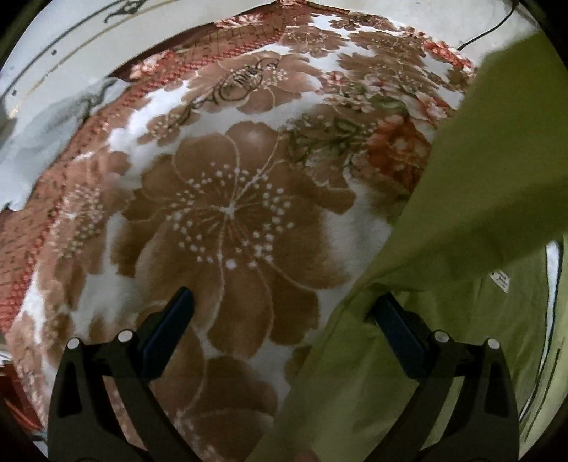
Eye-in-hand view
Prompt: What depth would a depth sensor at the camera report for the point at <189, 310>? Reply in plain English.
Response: Roughly 10.1 cm.

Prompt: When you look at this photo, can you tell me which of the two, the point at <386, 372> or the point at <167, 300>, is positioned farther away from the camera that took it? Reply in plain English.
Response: The point at <167, 300>, by depth.

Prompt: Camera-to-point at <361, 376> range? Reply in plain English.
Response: The camera is 11.1 cm from the point at <361, 376>.

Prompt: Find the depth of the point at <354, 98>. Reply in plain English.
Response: 24.2 cm from the camera.

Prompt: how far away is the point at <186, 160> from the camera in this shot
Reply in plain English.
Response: About 19.3 cm from the camera.

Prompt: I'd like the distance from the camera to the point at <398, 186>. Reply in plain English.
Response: It's 17.9 cm away.

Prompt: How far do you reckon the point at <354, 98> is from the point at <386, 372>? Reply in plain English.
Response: That's roughly 30.2 cm.

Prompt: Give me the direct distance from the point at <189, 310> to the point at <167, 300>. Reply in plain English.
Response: My estimate is 5.0 cm.

